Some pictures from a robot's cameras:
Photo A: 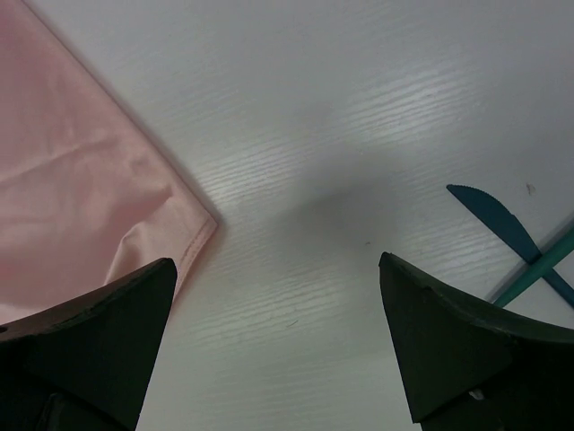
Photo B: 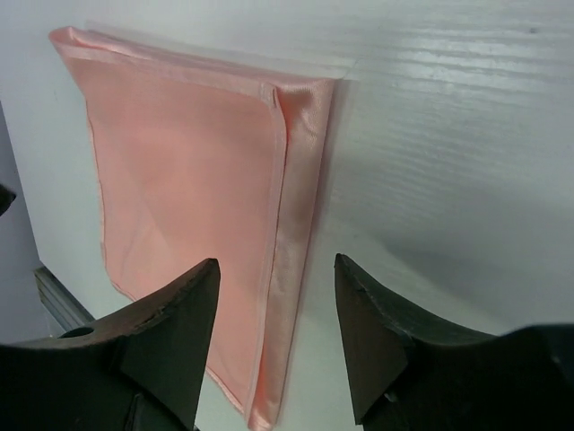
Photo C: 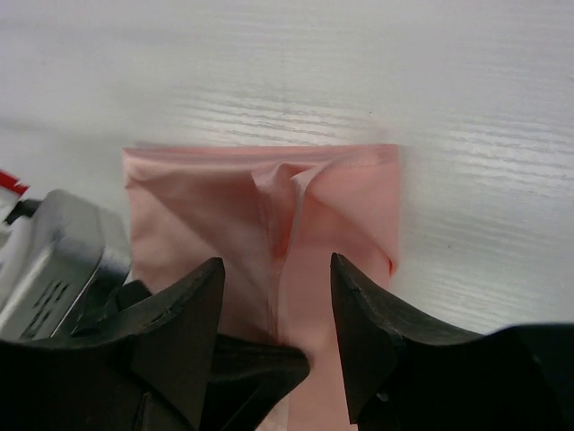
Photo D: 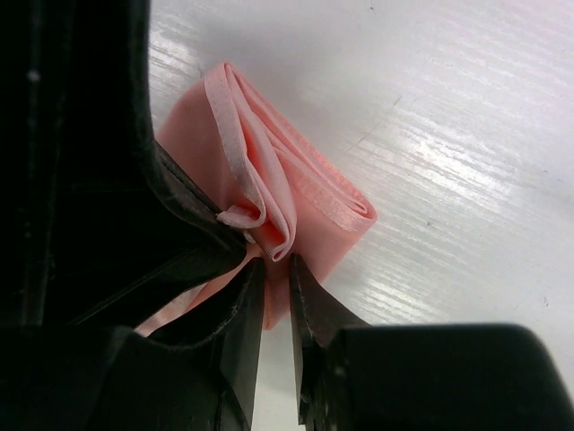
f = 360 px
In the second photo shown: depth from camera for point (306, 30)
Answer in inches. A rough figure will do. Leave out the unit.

6

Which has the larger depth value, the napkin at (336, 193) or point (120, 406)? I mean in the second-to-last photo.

napkin at (336, 193)

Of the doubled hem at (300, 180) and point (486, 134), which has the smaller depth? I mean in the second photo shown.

point (486, 134)

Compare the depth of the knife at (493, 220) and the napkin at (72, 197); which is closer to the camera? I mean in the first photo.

knife

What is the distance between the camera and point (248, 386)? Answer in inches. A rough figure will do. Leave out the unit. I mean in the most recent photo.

4

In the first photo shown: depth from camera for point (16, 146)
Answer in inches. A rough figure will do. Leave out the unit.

10

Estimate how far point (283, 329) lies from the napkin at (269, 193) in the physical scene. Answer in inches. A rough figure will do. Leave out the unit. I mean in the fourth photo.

3

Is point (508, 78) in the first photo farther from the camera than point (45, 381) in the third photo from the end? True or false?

true

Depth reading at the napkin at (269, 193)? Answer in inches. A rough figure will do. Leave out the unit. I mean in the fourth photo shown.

5

